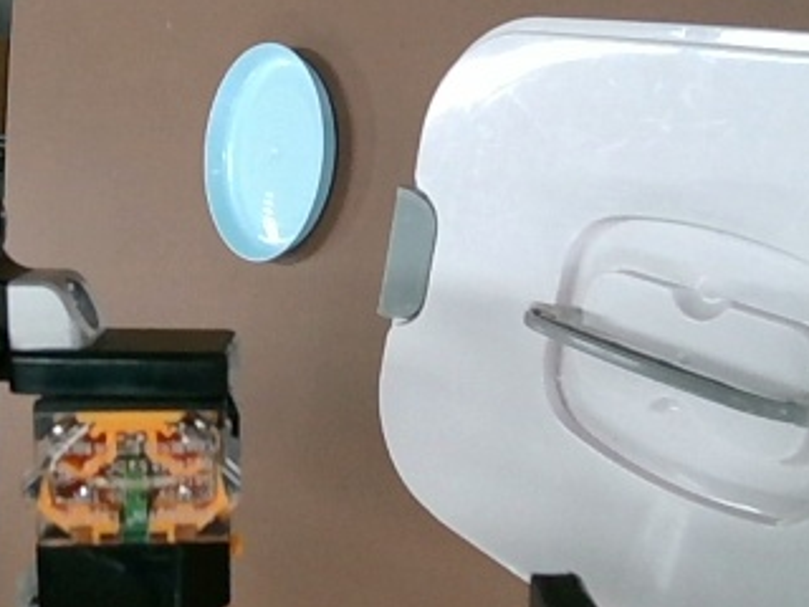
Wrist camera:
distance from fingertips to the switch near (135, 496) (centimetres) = 2.5
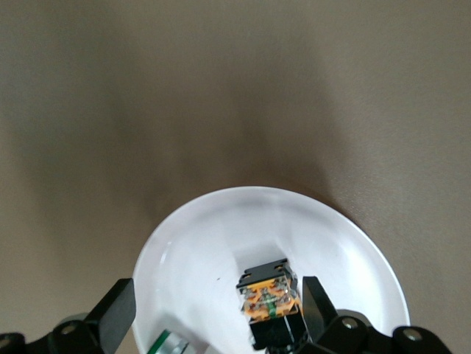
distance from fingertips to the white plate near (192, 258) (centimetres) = 4.7
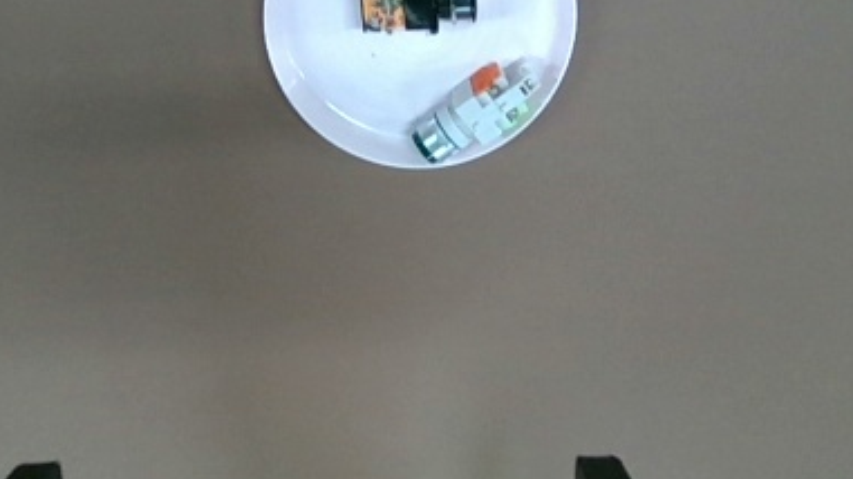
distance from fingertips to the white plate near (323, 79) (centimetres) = 39.3
